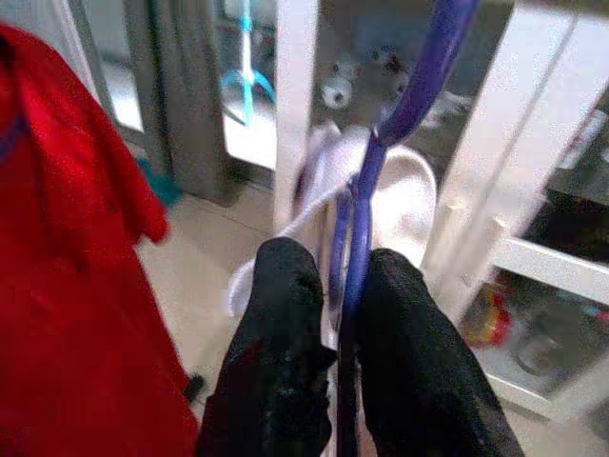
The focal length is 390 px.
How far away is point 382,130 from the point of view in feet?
0.248

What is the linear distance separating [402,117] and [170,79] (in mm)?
1025

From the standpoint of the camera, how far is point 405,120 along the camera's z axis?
0.225 ft

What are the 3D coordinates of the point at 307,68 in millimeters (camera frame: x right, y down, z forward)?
(5, -229, 570)

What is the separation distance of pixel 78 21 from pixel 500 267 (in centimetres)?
133.2

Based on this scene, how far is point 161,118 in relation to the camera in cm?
104.0

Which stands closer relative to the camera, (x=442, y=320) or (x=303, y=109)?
(x=442, y=320)

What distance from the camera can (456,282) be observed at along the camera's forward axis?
2.012ft

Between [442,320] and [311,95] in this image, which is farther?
[311,95]

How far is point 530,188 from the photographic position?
18.94 inches

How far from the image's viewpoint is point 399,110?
69mm

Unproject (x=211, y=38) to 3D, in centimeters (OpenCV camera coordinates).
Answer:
(-23.3, -46.0, 95.9)

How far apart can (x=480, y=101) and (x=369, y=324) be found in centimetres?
44.3

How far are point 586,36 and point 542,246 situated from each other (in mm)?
276

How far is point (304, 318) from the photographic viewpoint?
71 millimetres

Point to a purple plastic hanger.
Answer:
[382, 143]

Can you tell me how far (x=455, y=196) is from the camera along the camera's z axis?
52.1cm

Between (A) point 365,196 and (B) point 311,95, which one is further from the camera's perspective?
(B) point 311,95
